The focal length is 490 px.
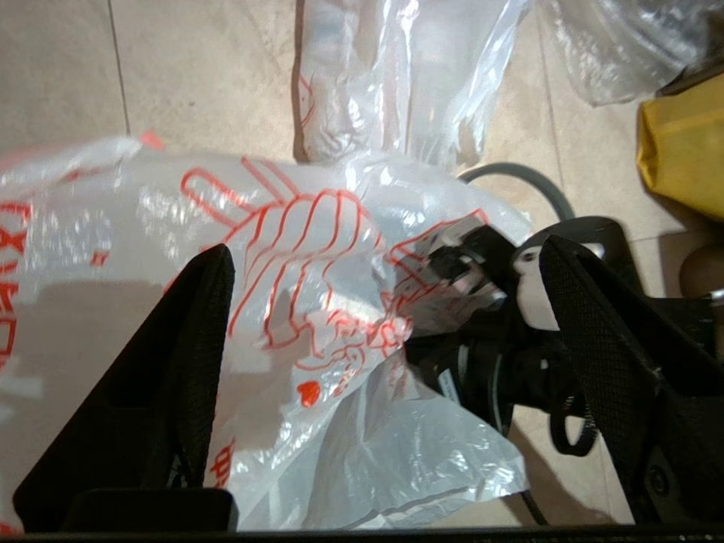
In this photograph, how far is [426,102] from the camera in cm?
59.9

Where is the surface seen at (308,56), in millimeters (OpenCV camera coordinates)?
(-66, -261, 594)

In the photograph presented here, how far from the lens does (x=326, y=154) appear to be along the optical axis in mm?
576

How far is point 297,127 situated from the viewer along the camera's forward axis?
2.089 feet

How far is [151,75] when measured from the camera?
22.73 inches

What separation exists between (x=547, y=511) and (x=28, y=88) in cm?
89.8

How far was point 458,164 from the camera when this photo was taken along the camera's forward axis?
625mm

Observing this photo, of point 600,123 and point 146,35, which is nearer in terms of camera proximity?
point 146,35

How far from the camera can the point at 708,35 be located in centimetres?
72.4

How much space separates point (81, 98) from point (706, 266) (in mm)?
929

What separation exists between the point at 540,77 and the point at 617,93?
0.136 metres

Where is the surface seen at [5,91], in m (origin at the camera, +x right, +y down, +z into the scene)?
(-0.394, -0.199, 0.524)

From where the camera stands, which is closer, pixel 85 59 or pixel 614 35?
pixel 85 59

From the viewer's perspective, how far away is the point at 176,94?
1.923ft

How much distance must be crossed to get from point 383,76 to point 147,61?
0.929 ft

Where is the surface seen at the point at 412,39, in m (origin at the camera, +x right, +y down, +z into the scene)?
(0.061, -0.279, 0.593)

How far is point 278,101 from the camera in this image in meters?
0.629

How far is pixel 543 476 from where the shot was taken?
2.450 ft

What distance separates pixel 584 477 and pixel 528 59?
65.4 centimetres

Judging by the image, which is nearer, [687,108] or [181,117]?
[181,117]

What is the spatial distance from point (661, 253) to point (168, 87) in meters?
0.796
